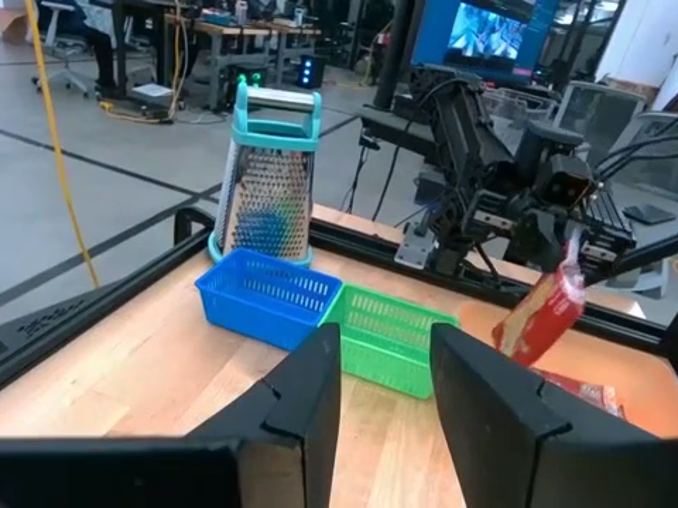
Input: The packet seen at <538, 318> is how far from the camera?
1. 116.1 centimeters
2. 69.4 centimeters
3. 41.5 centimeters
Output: 3
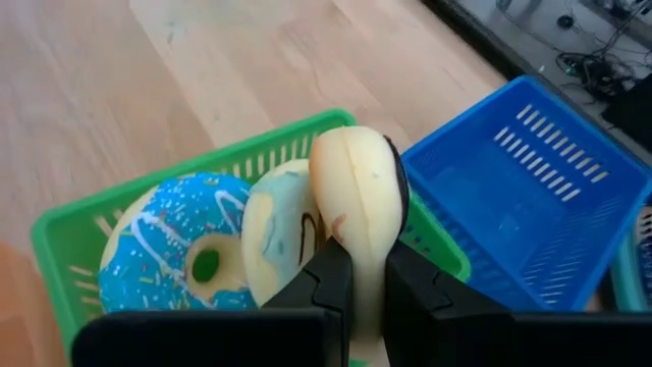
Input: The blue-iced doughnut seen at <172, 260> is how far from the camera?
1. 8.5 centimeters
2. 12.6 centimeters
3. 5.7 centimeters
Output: 2
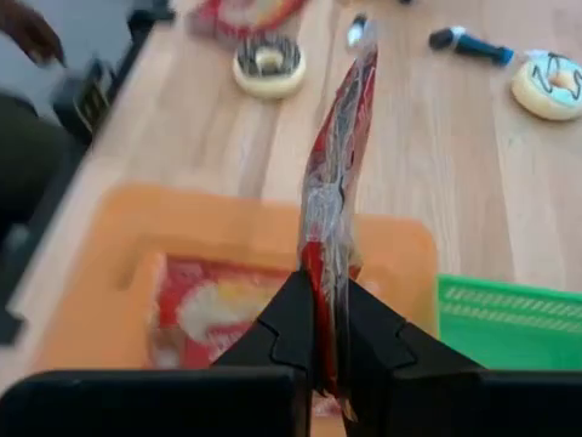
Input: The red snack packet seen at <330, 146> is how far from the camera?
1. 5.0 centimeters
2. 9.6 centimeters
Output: 2
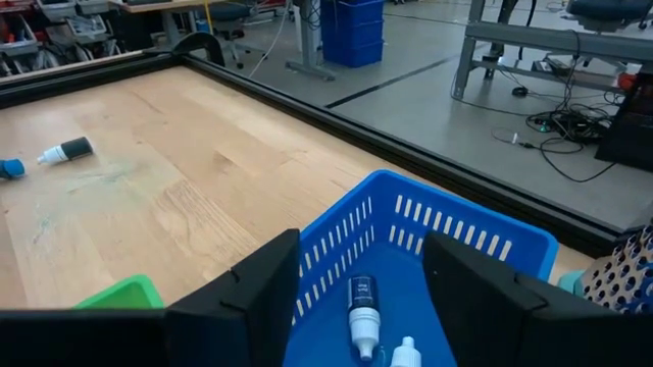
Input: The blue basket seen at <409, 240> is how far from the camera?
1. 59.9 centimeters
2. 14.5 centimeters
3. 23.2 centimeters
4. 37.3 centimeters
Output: 3
